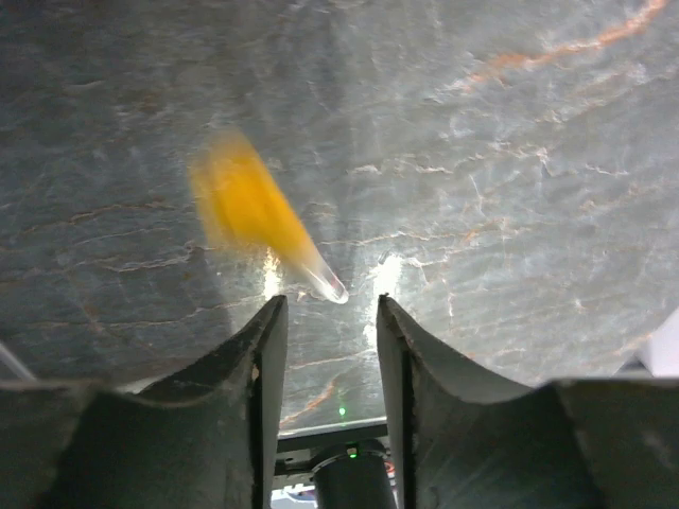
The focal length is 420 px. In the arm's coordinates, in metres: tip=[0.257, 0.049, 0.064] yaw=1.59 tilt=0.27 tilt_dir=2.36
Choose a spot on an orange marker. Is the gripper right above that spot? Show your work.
Orange marker: at (244, 209)
Where the gripper would land: (307, 217)
Gap right in the picture ≈ -0.028 m
Gap up in the picture ≈ 0.009 m
Picture right, in the arm's axes = (cos(yaw), sin(yaw)) = (cos(1.59), sin(1.59)) = (-0.019, 1.000)
Picture up, in the arm's axes = (-sin(yaw), cos(yaw)) = (-1.000, -0.019)
Move = gap right × picture right + gap up × picture up = -0.028 × (-0.019, 1.000) + 0.009 × (-1.000, -0.019) = (-0.008, -0.028) m
New position = tip + move = (0.257, 0.049) + (-0.008, -0.028) = (0.249, 0.021) m
Length of the move = √((-0.008)² + (-0.028)²) = 0.029 m
Lined up (within 0.02 m)? 0.029 ≥ 0.02, so no
